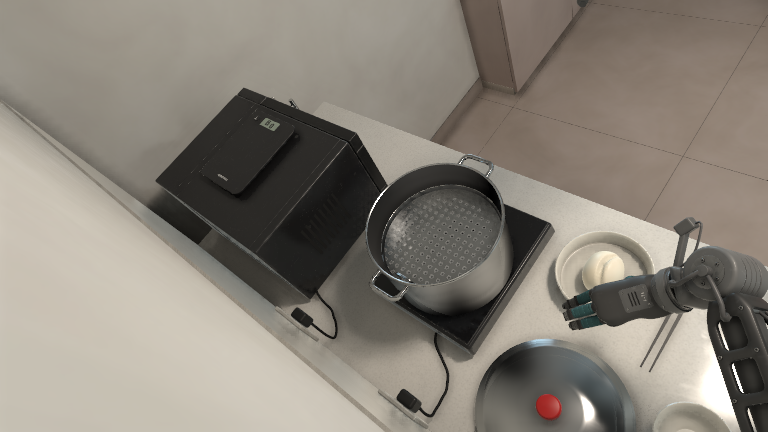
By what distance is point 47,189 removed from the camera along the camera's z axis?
0.297 m

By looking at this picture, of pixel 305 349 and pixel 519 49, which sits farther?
pixel 519 49

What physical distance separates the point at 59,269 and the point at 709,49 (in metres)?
2.766

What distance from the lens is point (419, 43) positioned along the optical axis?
2.133 metres

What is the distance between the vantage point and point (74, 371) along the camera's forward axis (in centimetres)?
9.3

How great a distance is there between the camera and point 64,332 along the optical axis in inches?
4.21

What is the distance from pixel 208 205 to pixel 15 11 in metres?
0.587

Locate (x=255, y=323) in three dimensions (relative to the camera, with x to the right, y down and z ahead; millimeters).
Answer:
(-121, 101, 465)

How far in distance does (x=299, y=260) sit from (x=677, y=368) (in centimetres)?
79.7

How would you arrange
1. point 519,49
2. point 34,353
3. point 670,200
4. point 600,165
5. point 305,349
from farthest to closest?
point 519,49
point 600,165
point 670,200
point 305,349
point 34,353

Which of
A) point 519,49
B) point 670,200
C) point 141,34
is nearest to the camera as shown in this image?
point 141,34

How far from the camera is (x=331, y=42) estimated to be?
177.6cm

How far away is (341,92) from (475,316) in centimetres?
117.2

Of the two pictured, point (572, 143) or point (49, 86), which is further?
point (572, 143)

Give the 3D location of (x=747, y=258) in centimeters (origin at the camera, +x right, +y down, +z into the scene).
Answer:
(46.0, 5.4, 62.6)

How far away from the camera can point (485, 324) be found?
1012 mm

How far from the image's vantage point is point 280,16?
1583mm

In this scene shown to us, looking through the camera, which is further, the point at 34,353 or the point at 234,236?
the point at 234,236

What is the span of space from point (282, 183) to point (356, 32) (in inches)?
37.36

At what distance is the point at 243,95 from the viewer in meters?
1.374

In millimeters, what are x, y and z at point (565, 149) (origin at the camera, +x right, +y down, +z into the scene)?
(829, -304, 2259)

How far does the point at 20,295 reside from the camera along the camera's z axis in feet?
0.356

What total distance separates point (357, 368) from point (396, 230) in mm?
327
